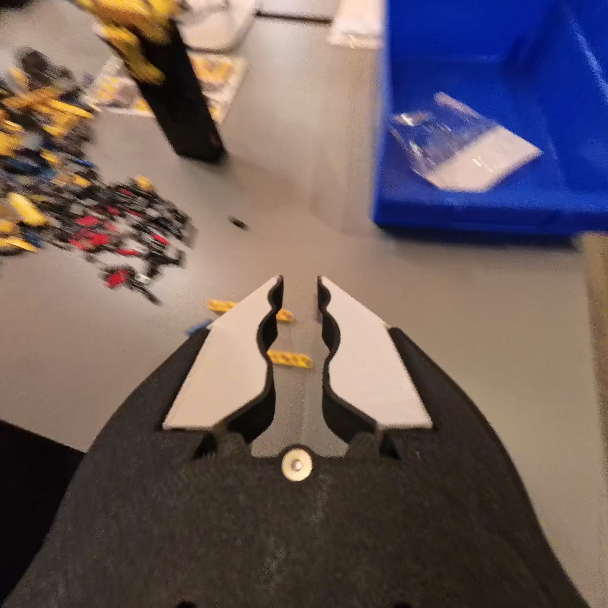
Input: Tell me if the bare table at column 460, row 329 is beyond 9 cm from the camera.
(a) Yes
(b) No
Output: (a) Yes
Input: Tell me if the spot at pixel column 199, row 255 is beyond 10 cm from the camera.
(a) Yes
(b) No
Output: (a) Yes
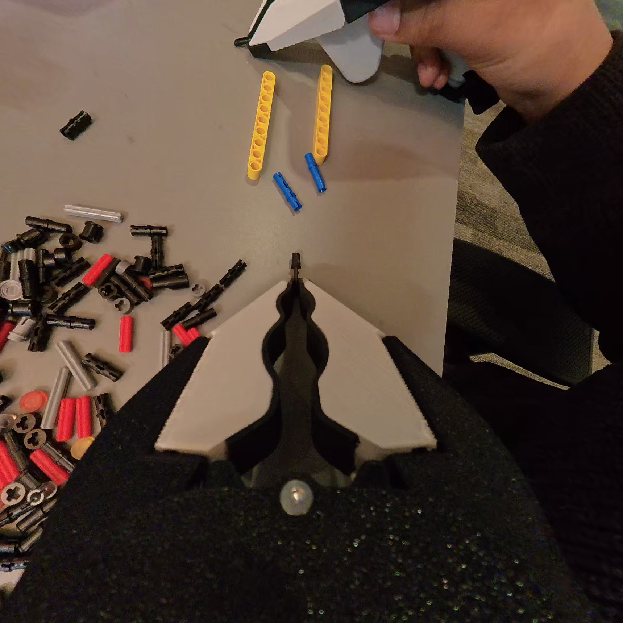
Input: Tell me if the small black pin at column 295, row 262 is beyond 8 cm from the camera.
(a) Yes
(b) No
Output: (a) Yes
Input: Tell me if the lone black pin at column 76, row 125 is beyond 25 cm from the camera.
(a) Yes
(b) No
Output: (b) No
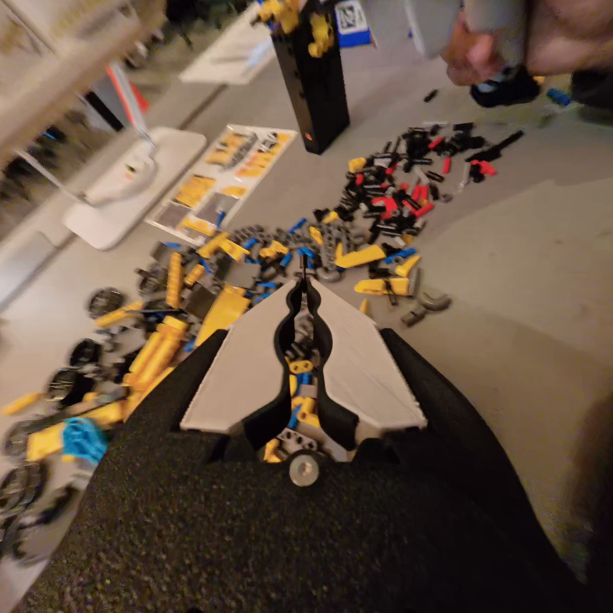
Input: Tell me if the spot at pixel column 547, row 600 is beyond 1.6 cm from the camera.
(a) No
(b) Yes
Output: (b) Yes
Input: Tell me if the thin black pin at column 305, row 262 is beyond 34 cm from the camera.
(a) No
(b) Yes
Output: (a) No
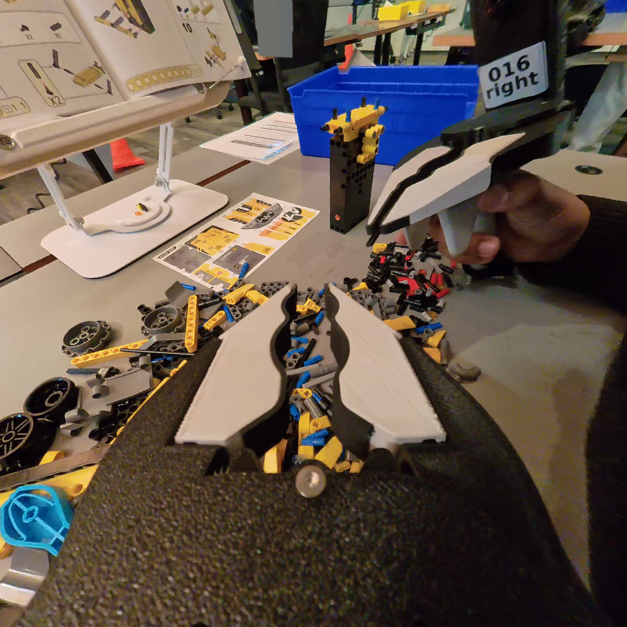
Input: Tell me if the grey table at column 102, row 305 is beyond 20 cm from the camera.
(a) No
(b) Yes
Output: (b) Yes
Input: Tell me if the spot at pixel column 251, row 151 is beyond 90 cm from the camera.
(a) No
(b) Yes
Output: (a) No
